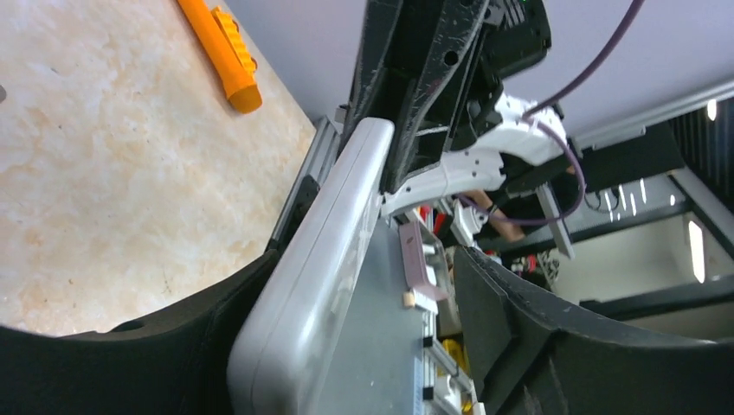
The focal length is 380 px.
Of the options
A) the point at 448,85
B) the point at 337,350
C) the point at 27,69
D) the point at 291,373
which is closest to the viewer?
the point at 291,373

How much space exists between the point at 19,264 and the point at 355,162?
0.31 meters

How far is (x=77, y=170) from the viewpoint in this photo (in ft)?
1.13

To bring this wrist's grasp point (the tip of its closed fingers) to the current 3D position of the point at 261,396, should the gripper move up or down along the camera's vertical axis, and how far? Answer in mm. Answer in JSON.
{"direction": "down", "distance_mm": 20}

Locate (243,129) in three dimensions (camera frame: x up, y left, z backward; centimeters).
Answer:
(12.2, 20.2, -58.1)

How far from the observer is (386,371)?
71.4 centimetres

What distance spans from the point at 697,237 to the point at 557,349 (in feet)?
17.00

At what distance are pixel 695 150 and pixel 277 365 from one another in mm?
5350

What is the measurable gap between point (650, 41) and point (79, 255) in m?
0.92

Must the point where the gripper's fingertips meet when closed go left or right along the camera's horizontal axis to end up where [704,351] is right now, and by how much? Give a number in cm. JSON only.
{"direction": "right", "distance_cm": 3.7}

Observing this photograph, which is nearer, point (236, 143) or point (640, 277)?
point (236, 143)

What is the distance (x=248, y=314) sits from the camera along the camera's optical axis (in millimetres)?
94

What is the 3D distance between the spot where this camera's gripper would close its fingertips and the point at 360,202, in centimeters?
3.6

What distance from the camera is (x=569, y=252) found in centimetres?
102.3

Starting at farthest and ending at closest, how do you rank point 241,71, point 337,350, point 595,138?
1. point 595,138
2. point 337,350
3. point 241,71

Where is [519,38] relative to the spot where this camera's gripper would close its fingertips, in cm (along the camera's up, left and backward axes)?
(14.5, -10.8, -12.5)

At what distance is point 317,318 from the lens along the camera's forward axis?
3.41 inches

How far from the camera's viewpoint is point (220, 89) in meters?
0.56

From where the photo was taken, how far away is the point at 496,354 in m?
0.09

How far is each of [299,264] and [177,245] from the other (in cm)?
37.4

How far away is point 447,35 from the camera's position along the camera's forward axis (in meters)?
0.20

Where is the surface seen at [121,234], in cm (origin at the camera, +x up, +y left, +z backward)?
(-2.6, 24.5, -36.1)

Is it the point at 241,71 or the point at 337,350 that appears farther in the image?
the point at 337,350

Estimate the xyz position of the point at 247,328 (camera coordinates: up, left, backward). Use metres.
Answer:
(-0.027, 0.028, -0.082)

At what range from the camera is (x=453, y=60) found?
7.72 inches

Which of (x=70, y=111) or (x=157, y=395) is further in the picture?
(x=70, y=111)

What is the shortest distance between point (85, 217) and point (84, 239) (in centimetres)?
2.1
